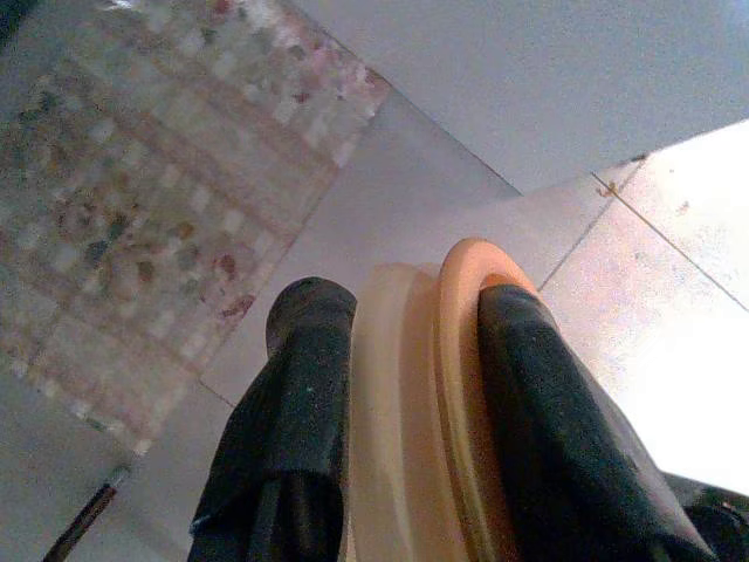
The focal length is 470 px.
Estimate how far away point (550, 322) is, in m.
0.076
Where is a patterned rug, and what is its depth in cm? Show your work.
Position in the image: (170, 158)
Endpoints: (26, 109), (270, 270)
Apparent size = sqrt((270 - 26)^2 + (270 - 109)^2) = 292 px
Physical size: about 39.4 cm
Depth = focal length * physical size / apparent size = 470 * 39.4 / 292 = 63.4 cm
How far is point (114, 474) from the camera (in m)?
0.660
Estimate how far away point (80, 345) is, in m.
0.660
